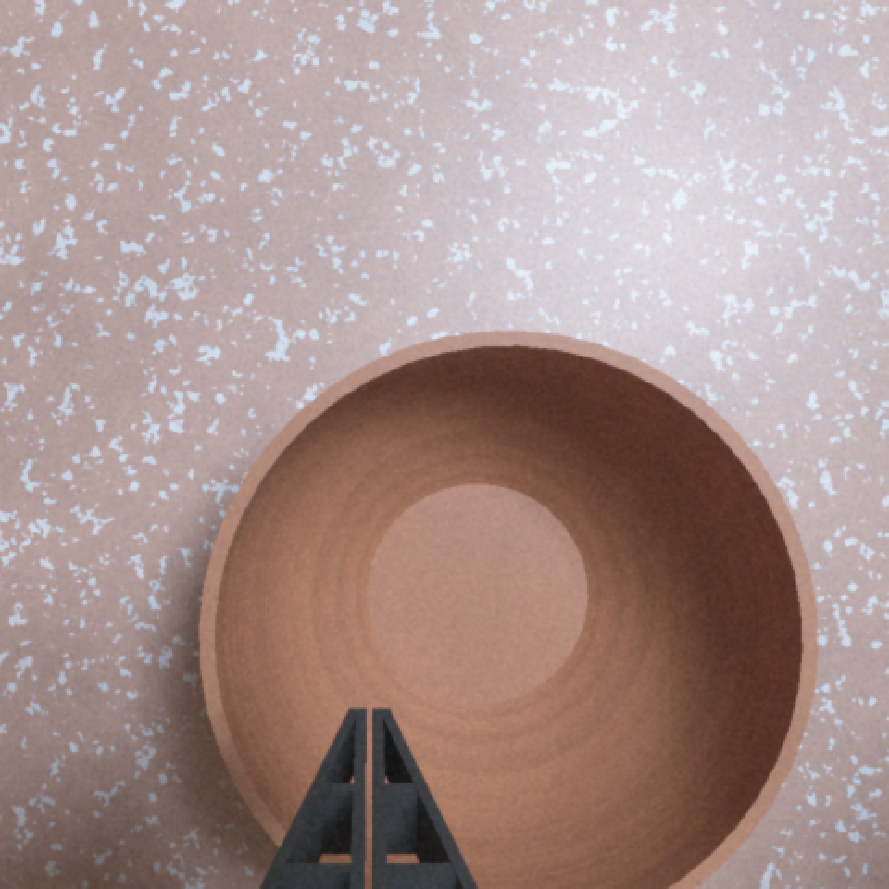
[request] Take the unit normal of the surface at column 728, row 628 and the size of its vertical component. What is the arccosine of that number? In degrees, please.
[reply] Approx. 69°.
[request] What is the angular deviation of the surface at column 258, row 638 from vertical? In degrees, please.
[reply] Approx. 21°.
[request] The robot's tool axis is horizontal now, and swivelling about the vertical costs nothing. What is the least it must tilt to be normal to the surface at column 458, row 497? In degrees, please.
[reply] Approx. 89°.
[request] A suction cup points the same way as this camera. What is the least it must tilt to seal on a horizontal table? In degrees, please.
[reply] Approx. 4°.
